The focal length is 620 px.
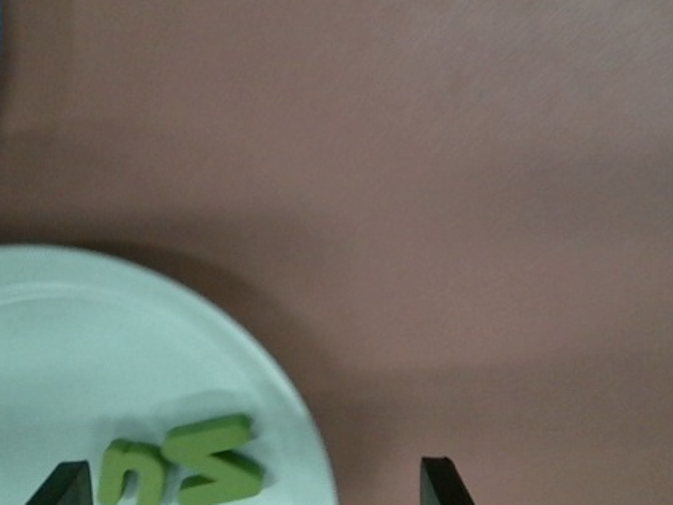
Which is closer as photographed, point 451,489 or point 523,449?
point 451,489

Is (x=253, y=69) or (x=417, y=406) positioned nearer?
(x=253, y=69)

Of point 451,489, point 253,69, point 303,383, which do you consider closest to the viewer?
point 451,489

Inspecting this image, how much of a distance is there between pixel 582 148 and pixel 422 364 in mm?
93

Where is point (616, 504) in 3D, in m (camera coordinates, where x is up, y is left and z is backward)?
(-0.095, -0.105, -0.239)

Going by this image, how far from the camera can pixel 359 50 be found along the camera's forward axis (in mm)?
206

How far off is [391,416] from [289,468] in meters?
0.042

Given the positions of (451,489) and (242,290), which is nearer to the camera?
(451,489)

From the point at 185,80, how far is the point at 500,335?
0.142 meters

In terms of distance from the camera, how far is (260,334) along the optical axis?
0.730ft

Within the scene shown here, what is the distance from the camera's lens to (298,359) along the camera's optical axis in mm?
225

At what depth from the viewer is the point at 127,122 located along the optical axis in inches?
8.16

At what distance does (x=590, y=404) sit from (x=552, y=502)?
1.61 inches

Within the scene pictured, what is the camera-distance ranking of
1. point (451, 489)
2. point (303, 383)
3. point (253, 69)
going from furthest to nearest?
1. point (303, 383)
2. point (253, 69)
3. point (451, 489)

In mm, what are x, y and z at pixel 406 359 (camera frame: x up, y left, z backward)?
(-39, -25, -226)

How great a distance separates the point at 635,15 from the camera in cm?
20.8

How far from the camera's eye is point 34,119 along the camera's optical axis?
206 mm

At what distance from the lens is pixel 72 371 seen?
0.713 ft

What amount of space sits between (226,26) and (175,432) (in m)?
0.142

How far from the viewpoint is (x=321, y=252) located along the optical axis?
0.218 meters

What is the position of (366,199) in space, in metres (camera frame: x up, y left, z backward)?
(0.018, -0.010, -0.215)

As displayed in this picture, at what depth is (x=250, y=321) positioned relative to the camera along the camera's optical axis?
0.727ft

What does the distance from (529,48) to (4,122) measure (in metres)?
0.180
